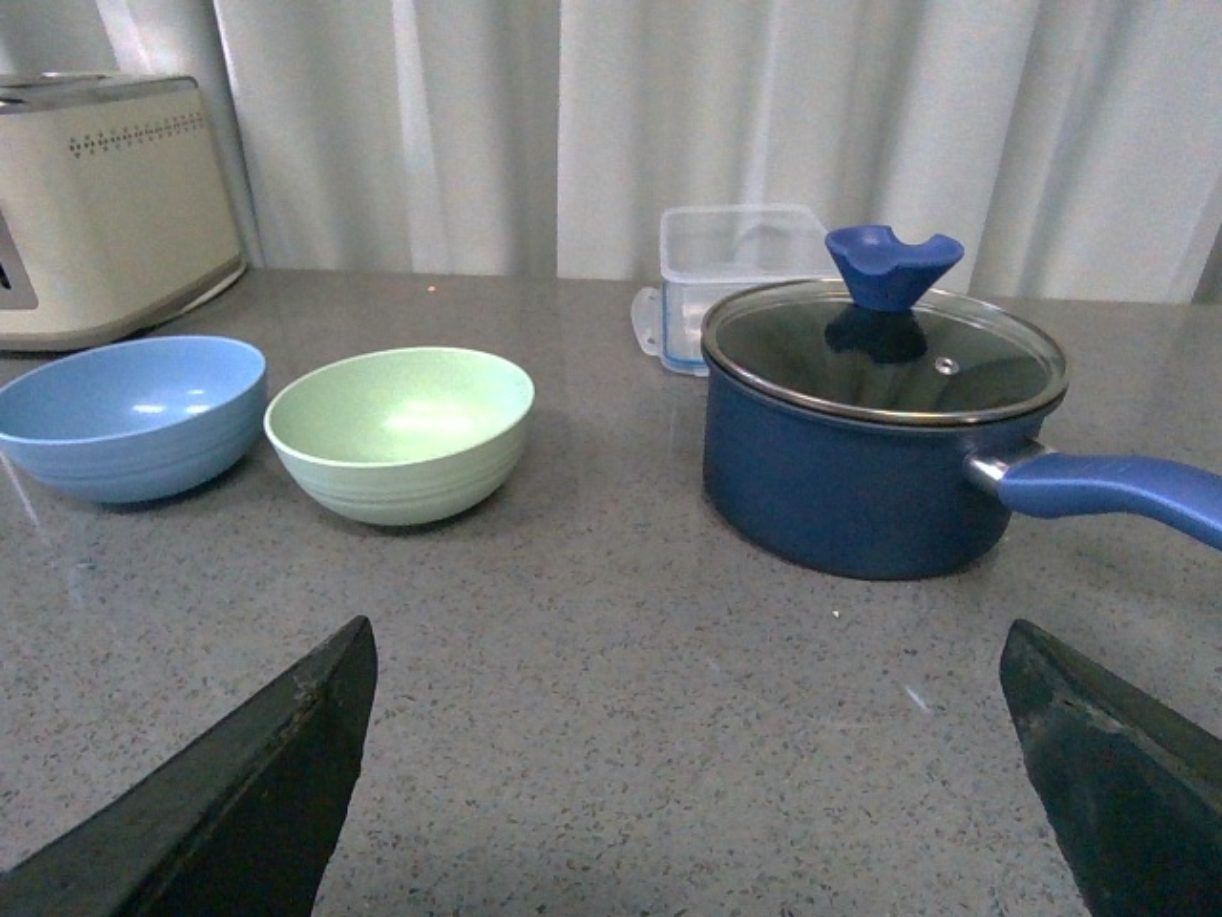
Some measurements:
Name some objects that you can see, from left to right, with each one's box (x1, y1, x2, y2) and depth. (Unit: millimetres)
- blue bowl: [0, 336, 267, 504]; 447 mm
- white curtain: [0, 0, 1222, 302]; 649 mm
- beige toaster: [0, 75, 246, 352]; 558 mm
- green bowl: [263, 348, 535, 525]; 436 mm
- clear plastic container: [632, 204, 836, 374]; 711 mm
- blue pot with lid: [701, 225, 1222, 579]; 295 mm

